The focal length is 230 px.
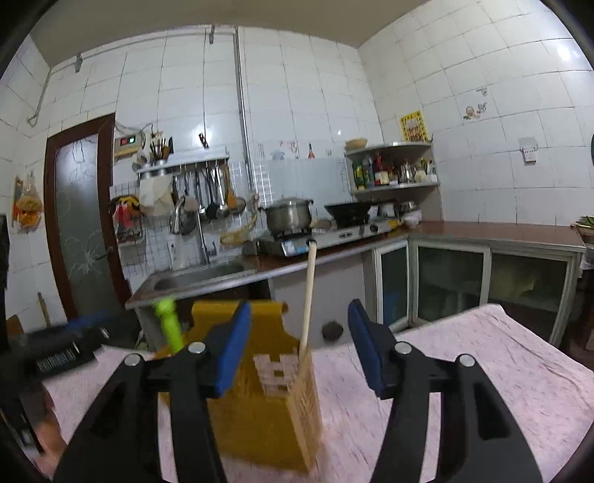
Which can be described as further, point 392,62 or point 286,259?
point 392,62

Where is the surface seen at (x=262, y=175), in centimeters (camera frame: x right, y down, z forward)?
(-23.3, -45.4, 146.7)

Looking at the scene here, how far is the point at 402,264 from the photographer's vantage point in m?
1.298

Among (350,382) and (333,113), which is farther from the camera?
(333,113)

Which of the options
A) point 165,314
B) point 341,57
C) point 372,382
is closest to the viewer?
point 372,382

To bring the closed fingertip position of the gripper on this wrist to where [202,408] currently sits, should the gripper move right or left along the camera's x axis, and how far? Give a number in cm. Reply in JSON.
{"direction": "left", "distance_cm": 3.0}

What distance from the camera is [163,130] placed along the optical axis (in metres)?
1.159

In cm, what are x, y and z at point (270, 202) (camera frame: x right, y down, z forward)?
(-18.4, -27.6, 150.3)

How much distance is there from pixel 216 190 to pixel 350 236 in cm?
81.0

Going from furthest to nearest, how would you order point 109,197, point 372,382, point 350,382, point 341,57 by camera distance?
point 341,57 > point 109,197 > point 350,382 > point 372,382

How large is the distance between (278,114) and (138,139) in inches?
39.31

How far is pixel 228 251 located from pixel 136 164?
2.692 feet

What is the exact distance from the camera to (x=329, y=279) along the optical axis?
3.725 feet

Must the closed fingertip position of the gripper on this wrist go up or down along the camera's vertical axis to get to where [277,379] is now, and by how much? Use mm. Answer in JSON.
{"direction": "down", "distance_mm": 101}

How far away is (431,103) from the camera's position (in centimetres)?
135.2

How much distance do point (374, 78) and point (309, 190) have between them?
1.450 metres

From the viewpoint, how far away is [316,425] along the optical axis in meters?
0.166

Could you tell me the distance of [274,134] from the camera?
1.490 meters

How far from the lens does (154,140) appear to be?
1107mm

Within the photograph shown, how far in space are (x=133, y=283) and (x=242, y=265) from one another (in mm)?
782

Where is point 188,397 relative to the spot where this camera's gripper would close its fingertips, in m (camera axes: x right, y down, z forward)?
(-0.036, 0.012, -0.075)

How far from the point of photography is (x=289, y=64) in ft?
4.864

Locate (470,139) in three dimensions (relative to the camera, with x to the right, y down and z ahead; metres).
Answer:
(1.246, -0.752, 1.170)

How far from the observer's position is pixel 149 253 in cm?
119.9

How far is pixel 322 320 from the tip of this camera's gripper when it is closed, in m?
1.083

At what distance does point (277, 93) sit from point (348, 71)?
0.896 meters

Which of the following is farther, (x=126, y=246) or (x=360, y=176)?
(x=360, y=176)
